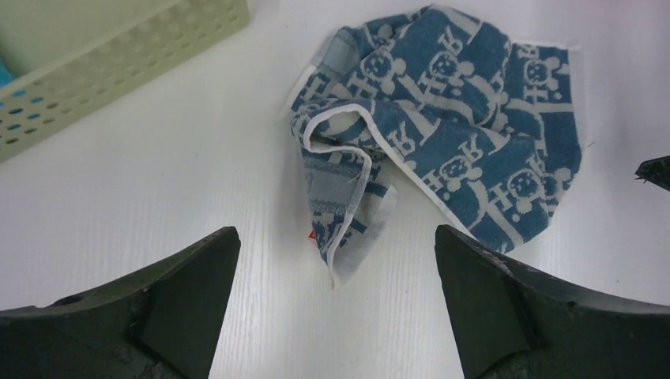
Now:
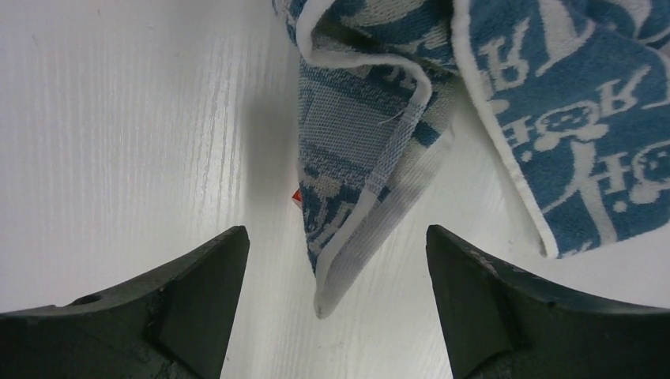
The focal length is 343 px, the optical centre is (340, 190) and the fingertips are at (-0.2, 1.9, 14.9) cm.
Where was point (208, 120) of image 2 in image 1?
[253, 203]
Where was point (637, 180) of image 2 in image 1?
[516, 198]
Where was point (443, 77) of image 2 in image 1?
[381, 158]
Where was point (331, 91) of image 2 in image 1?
[322, 172]
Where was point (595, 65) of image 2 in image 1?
[448, 136]
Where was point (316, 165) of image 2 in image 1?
[319, 209]
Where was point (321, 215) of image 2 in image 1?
[326, 235]
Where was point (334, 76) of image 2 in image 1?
[322, 165]
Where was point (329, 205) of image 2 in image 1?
[330, 228]
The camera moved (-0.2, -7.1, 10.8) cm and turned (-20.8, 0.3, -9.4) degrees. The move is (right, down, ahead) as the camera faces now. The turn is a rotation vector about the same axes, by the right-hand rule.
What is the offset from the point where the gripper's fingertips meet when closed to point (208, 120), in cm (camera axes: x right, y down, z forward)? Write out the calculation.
In image 1: (253, 203)
Lens distortion: small
Without the rotation = (253, 203) rotated by (20.8, -0.3, 9.4) degrees = (255, 59)
Shift in y = 59 − 120 = -61 px
Pixels from centre = 59 − 190 = -131 px
Depth = (focal length × move down − pixels from centre × move ahead) ÷ shift = (343 × (-7.1) − (-131) × 10.8) ÷ (-61) = (-2435.3 − (-1414.8)) ÷ (-61) = -1020.5 ÷ (-61) = 16.7 cm
Right of the camera = (x − centre x) × depth ÷ focal length = (208 − 340) × 16.7 ÷ 343 = -6.4 cm
Down from the camera = (y − centre y) × depth ÷ focal length = (120 − 190) × 16.7 ÷ 343 = -3.4 cm
From the fingertips = (right, down, depth) − fingertips = (-6.4, -3.4, 16.7) − (-0.2, 1.9, 14.9) = (-6.2, -5.3, 1.8) cm
Would closing now pinch that exact spot? no
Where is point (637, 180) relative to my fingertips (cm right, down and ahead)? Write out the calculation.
In image 1: (516, 198)
Lens distortion: small
Without the rotation = (516, 198) rotated by (20.8, -0.3, 9.4) degrees = (528, 100)
Shift in x = 528 − 637 = -109 px
Pixels from centre = 528 − 340 = 188 px
Depth = (focal length × move right − pixels from centre × move ahead) ÷ shift = (343 × (-0.2) − 188 × 10.8) ÷ (-109) = (-68.6 − 2030.4) ÷ (-109) = -2099 ÷ (-109) = 19.3 cm
Right of the camera ≈ 16.9 cm
Down from the camera ≈ -0.6 cm
From the fingertips = (right, down, depth) − fingertips = (16.9, -0.6, 19.3) − (-0.2, 1.9, 14.9) = (17.1, -2.5, 4.4) cm
Would closing now pinch that exact spot? no
